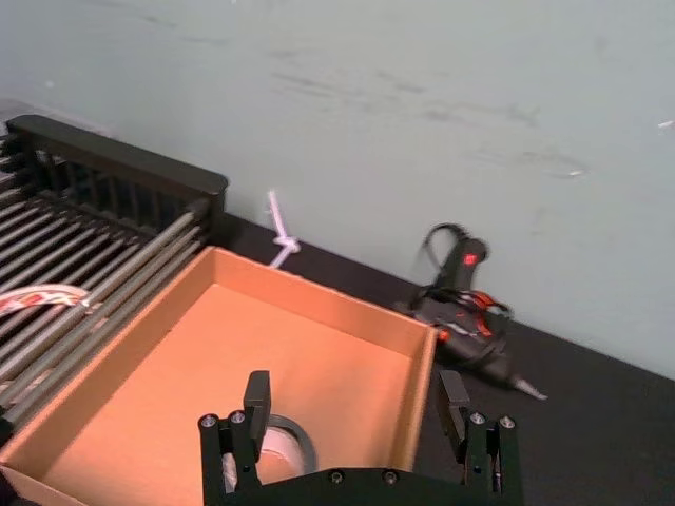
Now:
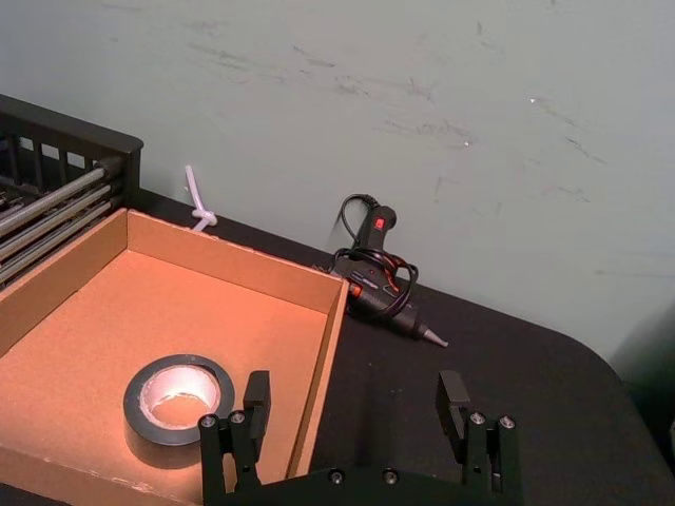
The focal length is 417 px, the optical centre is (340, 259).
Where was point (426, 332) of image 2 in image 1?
[520, 383]
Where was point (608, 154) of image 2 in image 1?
out of view
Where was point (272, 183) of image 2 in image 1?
[355, 211]
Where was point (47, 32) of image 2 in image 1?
[144, 68]
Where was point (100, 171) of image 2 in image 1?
[190, 215]
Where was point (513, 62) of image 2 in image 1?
[642, 81]
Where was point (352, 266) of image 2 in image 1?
[439, 308]
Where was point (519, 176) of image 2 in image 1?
[640, 209]
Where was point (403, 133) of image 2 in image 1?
[500, 161]
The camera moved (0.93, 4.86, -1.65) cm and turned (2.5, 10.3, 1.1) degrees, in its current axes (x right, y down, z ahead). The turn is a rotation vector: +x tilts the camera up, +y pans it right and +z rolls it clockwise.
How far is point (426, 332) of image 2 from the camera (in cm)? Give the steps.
In image 1: (520, 383)
Lens distortion: small
Without the rotation = (520, 383) rotated by (-2.5, -10.3, -1.1) degrees = (441, 393)
Parallax in y = 393 - 332 = 61 px
Pixels from centre = 393 - 259 = 134 px
Depth = (focal length · move down - pixels from centre · move ahead) / parallax = (417 · 4.86 - 134 · (-1.65)) / 61 = (2026.62 - (-221.1)) / 61 = 2247.72 / 61 = 36.8 cm
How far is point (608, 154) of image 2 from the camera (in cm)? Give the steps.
In image 1: out of view, so can't triangulate
Depth by eye ≈ 35.7 cm
